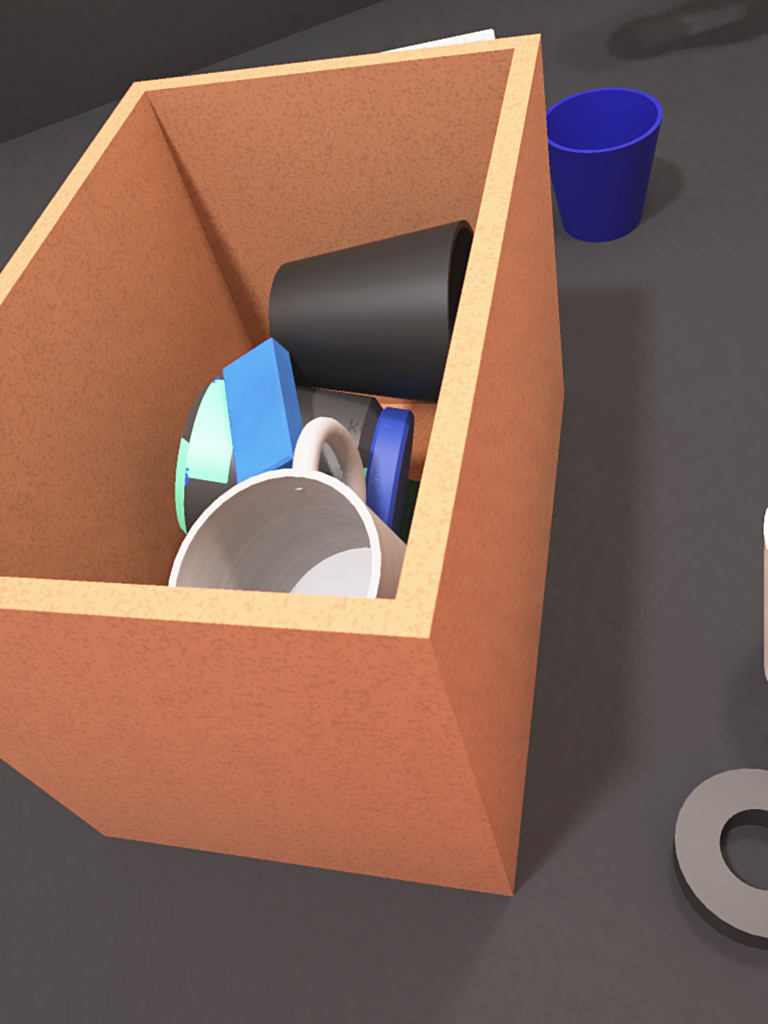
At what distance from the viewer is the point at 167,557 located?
0.465 meters

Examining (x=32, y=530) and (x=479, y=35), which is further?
(x=479, y=35)

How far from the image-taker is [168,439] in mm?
462

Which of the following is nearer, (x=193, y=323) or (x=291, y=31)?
(x=193, y=323)

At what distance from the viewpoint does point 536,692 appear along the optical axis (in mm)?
434

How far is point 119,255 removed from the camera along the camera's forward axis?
16.31 inches

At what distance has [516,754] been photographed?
0.376 meters

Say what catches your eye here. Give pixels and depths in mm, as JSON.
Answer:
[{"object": "block", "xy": [262, 410], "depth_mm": 376}]

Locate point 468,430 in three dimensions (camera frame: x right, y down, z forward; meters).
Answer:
(0.024, -0.023, 0.251)

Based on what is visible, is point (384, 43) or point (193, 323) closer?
point (193, 323)

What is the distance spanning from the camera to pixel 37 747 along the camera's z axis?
339 mm

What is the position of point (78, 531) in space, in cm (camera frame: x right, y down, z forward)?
(-13.5, 0.9, 39.0)

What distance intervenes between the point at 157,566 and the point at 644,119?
44.8 centimetres

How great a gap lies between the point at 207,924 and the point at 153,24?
87.6 cm

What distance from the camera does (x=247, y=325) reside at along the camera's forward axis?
0.544 metres

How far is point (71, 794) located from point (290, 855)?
9.9 centimetres

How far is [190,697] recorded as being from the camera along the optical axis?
26.9cm

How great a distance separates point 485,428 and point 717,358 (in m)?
0.326
